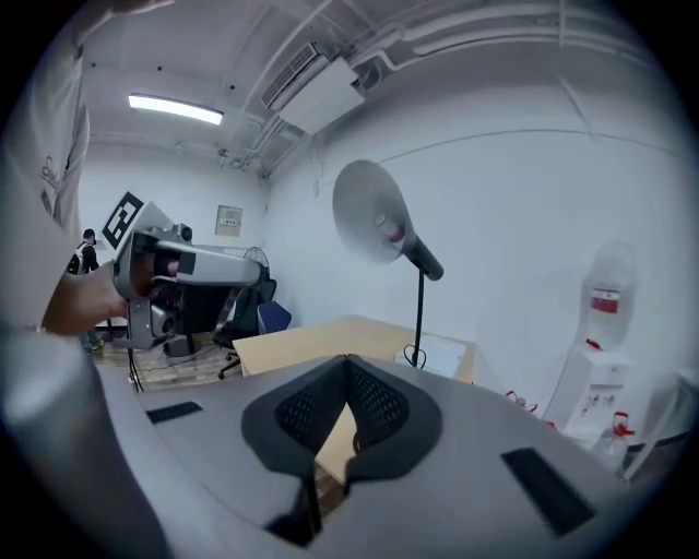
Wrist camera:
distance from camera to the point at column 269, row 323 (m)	1.22
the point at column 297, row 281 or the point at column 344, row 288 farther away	point at column 297, row 281
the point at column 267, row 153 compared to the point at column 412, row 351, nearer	point at column 412, row 351
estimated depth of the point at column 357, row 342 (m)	0.88
